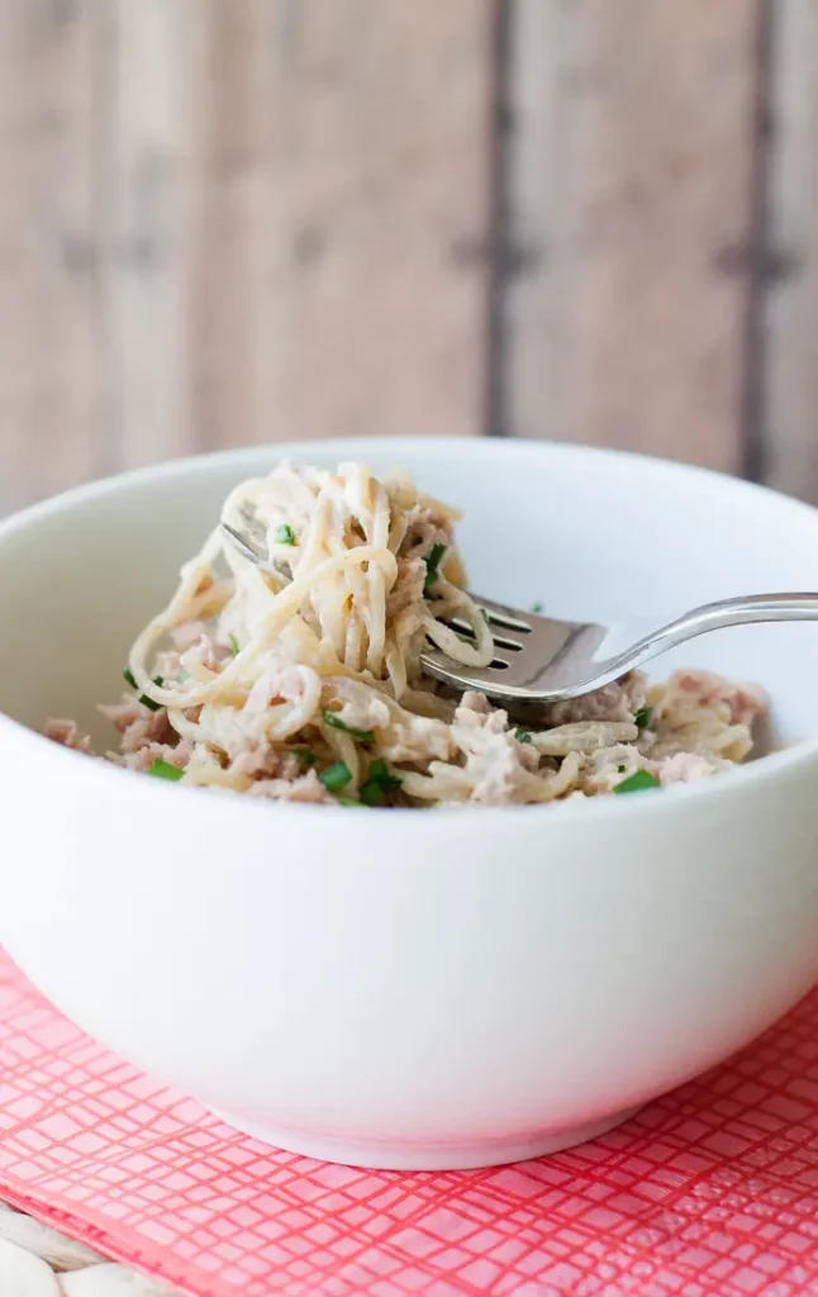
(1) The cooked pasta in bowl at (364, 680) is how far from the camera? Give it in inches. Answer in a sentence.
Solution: From where the picture was taken, the cooked pasta in bowl at (364, 680) is about 16.3 in away.
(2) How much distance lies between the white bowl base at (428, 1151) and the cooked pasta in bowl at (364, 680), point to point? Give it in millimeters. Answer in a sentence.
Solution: A straight line from the white bowl base at (428, 1151) to the cooked pasta in bowl at (364, 680) would be 90 mm long.
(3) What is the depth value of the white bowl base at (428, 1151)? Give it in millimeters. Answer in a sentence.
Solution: Relative to the camera, the white bowl base at (428, 1151) sits at a depth of 368 mm.
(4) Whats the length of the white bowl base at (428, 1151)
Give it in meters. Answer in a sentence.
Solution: In real life, the white bowl base at (428, 1151) is about 0.069 m long.
